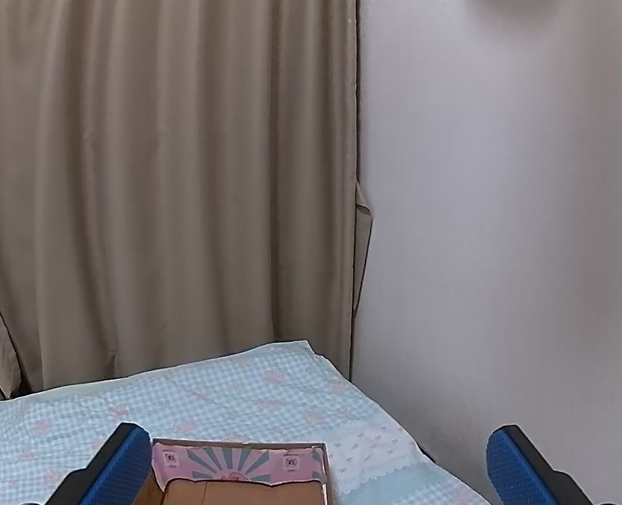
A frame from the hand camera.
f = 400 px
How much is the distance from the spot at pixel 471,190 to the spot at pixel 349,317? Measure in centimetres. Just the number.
58.1
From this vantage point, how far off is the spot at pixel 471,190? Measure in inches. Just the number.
30.3
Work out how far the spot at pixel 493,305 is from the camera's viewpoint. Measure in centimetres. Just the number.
73.7
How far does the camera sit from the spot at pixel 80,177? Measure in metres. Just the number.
0.880
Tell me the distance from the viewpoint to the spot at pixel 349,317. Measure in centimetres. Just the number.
119.8
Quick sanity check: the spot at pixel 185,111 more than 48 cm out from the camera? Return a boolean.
true
